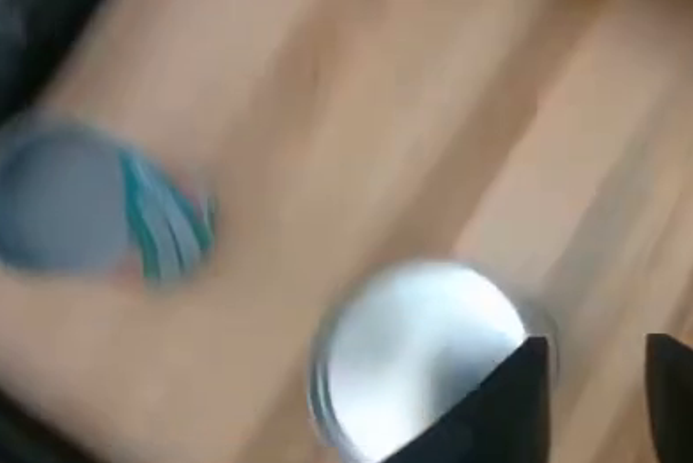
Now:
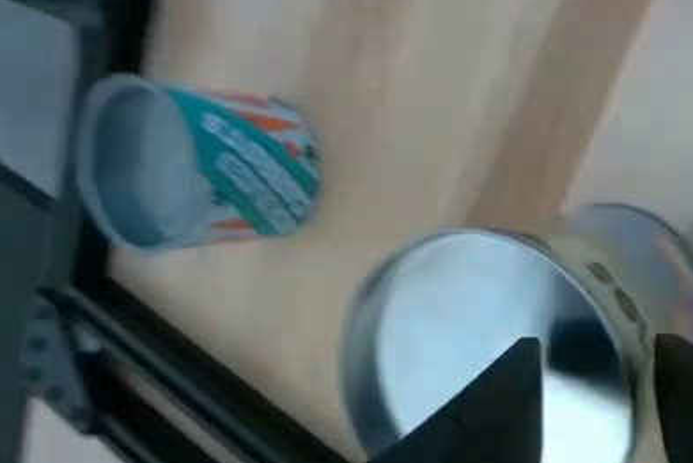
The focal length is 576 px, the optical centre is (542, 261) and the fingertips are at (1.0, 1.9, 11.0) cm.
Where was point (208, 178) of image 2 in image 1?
[127, 218]
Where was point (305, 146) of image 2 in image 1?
[208, 211]
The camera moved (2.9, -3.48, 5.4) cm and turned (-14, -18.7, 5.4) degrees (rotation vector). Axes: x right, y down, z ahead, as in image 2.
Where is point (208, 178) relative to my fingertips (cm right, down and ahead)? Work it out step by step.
Match in image 1: (127, 218)
Lens distortion: small
With the camera's turn undone = (127, 218) rotated by (14, 18.7, -5.4) degrees = (348, 116)
Shift in x = 348 − 208 = 140 px
Pixels from centre = 348 − 542 = -194 px
Depth = (focal length × move right − pixels from centre × move ahead) ÷ shift = (576 × 2.9 − (-194) × 5.4) ÷ 140 = (1670.4 − (-1047.6)) ÷ 140 = 2718 ÷ 140 = 19.4 cm
Right of the camera ≈ -11.4 cm
Down from the camera ≈ -2.8 cm
From the fingertips = (right, down, depth) − fingertips = (-11.4, -2.8, 19.4) − (1.0, 1.9, 11.0) = (-12.4, -4.7, 8.4) cm
Between the fingers? no
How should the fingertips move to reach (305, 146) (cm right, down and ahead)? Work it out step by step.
Match in image 1: (208, 211)
Lens distortion: small
With the camera's turn undone = (208, 211) rotated by (14, 18.7, -5.4) degrees = (408, 99)
Shift in x = 408 − 305 = 103 px
Pixels from centre = 408 − 542 = -134 px
Depth = (focal length × move right − pixels from centre × move ahead) ÷ shift = (576 × 2.9 − (-134) × 5.4) ÷ 103 = (1670.4 − (-723.6)) ÷ 103 = 2394 ÷ 103 = 23.2 cm
Right of the camera = (x − centre x) × depth ÷ focal length = (305 − 542) × 23.2 ÷ 576 = -9.5 cm
Down from the camera = (y − centre y) × depth ÷ focal length = (146 − 261) × 23.2 ÷ 576 = -4.6 cm
From the fingertips = (right, down, depth) − fingertips = (-9.5, -4.6, 23.2) − (1.0, 1.9, 11.0) = (-10.5, -6.5, 12.2) cm
Between the fingers? no
